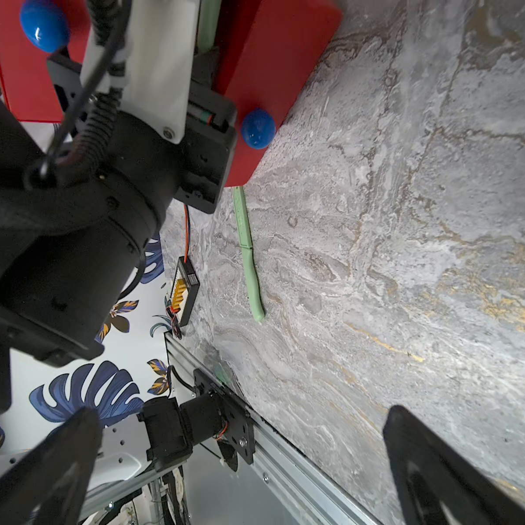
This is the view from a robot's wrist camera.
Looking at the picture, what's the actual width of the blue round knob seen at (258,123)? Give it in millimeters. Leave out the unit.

29

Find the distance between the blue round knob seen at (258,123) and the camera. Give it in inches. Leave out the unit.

9.8

